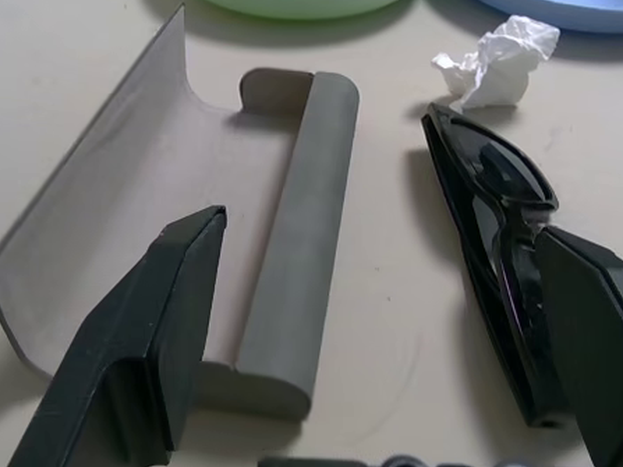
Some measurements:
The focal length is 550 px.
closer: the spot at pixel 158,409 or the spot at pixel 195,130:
spot at pixel 158,409
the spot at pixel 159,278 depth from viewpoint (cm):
9.4
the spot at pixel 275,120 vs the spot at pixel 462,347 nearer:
spot at pixel 462,347
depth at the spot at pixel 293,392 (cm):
15.8
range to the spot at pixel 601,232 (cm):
23.1
